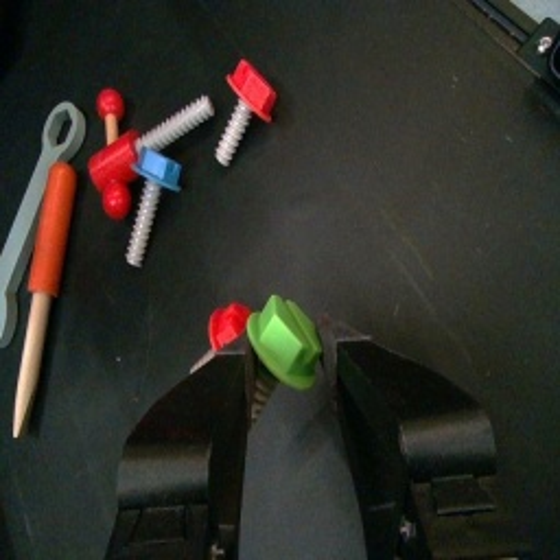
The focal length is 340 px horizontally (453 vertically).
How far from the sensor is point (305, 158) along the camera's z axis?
21.6 cm

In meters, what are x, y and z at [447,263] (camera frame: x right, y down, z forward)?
(0.088, -0.008, 0.181)

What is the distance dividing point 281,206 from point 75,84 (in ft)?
0.710

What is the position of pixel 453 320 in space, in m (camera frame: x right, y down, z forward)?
(0.089, 0.015, 0.176)

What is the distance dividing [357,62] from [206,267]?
0.452 feet

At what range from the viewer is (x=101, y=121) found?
0.279 metres

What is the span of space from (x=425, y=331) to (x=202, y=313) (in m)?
0.132

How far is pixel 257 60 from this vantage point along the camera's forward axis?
240 millimetres

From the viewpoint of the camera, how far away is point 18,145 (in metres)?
0.304

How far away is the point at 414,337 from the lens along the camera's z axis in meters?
0.179

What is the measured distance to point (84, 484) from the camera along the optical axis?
225 mm

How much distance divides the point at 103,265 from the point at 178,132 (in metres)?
0.091

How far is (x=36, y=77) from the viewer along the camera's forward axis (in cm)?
31.3

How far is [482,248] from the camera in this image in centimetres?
17.6

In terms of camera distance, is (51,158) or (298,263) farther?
(51,158)

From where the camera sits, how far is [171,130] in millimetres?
238

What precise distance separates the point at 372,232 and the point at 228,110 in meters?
0.122

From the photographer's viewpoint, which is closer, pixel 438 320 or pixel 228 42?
pixel 438 320

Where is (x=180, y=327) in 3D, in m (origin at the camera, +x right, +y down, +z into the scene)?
(-0.065, 0.022, 0.223)

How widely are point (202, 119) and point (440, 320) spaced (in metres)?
0.180
